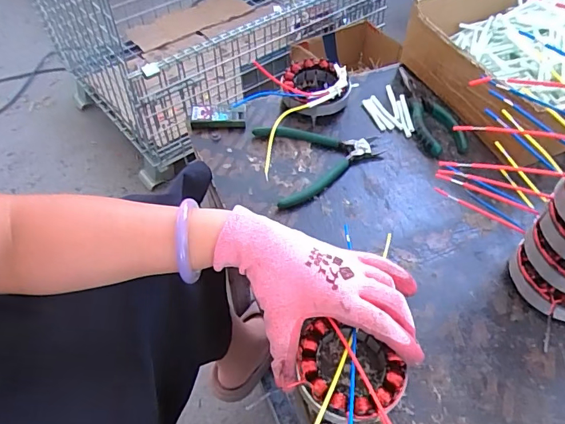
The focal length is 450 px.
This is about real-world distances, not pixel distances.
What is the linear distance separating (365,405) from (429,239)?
0.20 meters

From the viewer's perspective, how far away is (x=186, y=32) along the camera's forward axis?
4.968 feet

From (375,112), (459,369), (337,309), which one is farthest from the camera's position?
(375,112)

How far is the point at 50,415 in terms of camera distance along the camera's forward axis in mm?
388

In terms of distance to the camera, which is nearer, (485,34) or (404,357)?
(404,357)

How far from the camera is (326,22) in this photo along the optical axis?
1255mm

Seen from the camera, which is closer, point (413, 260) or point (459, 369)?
point (459, 369)

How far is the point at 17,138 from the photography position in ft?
4.64

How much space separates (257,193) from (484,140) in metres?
0.27

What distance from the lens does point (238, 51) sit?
3.539 feet

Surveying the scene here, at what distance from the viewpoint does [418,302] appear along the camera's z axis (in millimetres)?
425

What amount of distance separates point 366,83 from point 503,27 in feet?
0.66

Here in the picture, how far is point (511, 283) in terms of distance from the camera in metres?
0.43

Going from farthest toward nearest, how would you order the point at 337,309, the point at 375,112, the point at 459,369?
the point at 375,112 > the point at 459,369 > the point at 337,309

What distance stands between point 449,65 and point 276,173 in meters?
0.25

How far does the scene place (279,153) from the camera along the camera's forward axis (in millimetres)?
539

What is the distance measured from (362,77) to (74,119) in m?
1.14

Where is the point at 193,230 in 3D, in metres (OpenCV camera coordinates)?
(-0.071, 0.014, 0.360)

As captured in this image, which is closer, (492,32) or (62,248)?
(62,248)

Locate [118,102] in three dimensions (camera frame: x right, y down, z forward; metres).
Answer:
(-0.436, -0.290, 1.206)

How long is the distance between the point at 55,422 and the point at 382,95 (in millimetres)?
515

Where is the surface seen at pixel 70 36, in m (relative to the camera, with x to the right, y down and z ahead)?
(-0.584, -0.482, 1.251)

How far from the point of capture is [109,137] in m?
1.40
